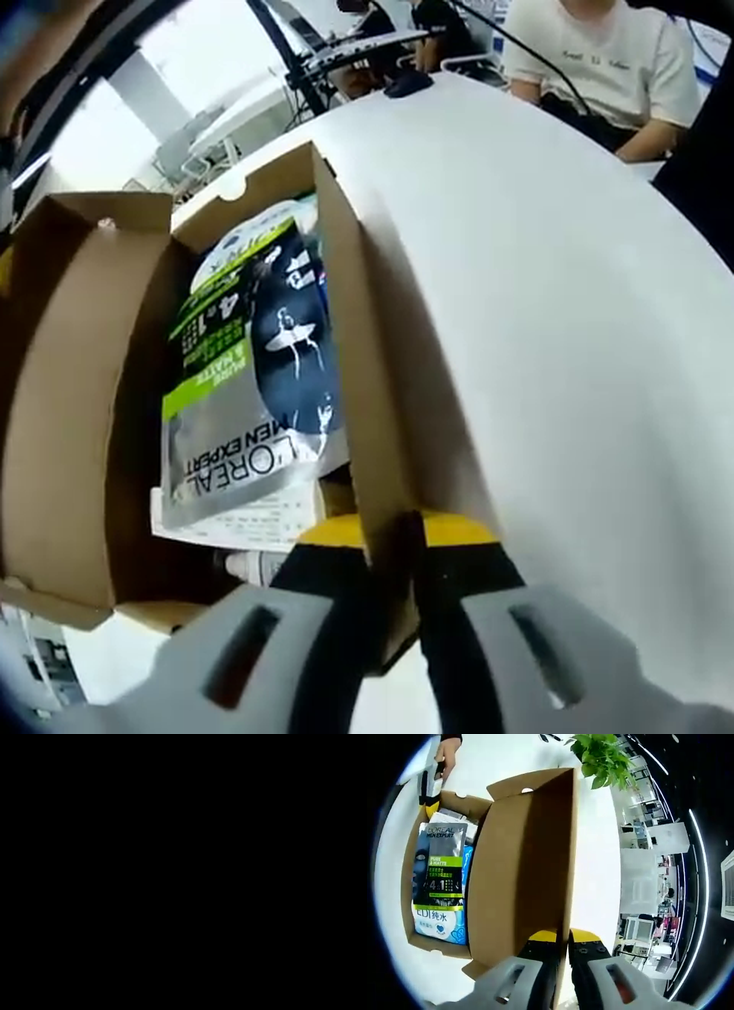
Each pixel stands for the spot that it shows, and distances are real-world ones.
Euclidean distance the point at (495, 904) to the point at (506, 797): 18.5 cm
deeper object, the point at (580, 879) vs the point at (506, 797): the point at (580, 879)
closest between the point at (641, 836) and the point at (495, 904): the point at (495, 904)
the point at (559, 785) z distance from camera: 15.1 cm
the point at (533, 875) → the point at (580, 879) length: 33.5 cm
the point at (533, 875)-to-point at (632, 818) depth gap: 369.4 cm
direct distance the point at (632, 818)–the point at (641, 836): 113.4 cm
